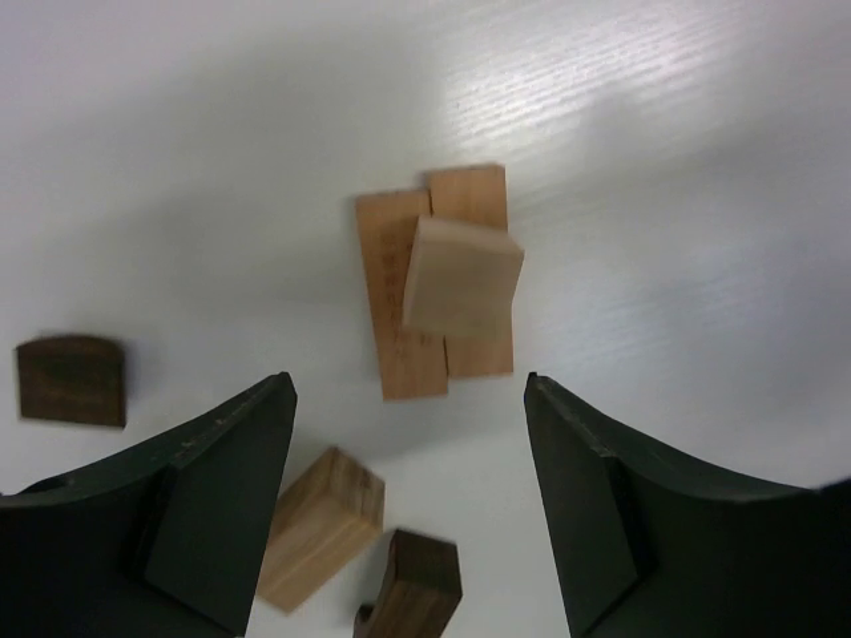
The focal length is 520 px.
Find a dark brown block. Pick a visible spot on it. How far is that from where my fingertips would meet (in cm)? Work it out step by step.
Where the fingertips would meet: at (406, 384), depth ≈ 14.9 cm
Dark brown block: at (69, 375), depth ≈ 18.1 cm
Forward = object depth - fingertip depth = 18.1 - 14.9 = 3.2 cm
Right of the fingertips ≈ -12.0 cm
Down from the fingertips ≈ 0.1 cm
Distance = √(forward² + right² + down²) = √(3.2² + (-12.0)² + 0.1²) = 12.4 cm
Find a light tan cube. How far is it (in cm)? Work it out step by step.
Pixel: (466, 266)
Edges: (452, 335), (473, 224)
Size in pixels = √((473 - 452)² + (335 - 224)²) = 113 px
Real size ≈ 3.5 cm
Distance from the camera = focal length · real size / size in pixels = 520 · 3.5 / 113 = 16.1 cm
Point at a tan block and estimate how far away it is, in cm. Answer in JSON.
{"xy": [329, 515], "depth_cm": 19.2}
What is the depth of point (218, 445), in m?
0.10
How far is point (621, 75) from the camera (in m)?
0.17
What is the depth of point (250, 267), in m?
0.19
